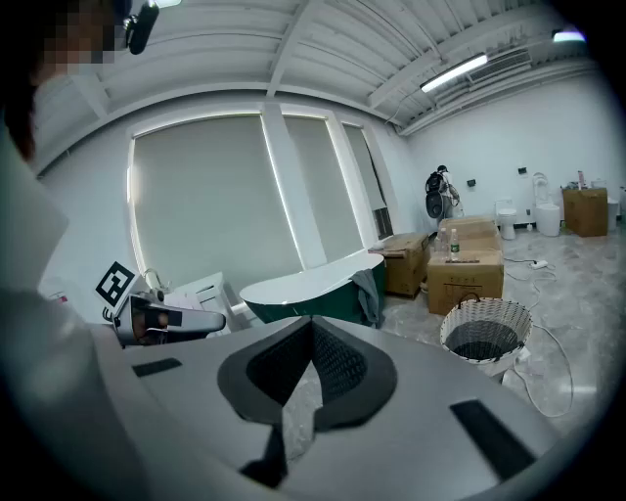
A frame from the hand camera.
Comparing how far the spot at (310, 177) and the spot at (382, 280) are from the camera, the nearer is the spot at (382, 280).
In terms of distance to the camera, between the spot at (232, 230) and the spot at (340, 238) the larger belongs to the spot at (340, 238).
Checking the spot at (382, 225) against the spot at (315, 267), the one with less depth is the spot at (315, 267).
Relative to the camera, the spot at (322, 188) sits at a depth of 181 centimeters.
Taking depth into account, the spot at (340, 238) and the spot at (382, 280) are 85 centimeters apart.
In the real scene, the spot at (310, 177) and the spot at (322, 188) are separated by 20 centimeters, point to point.
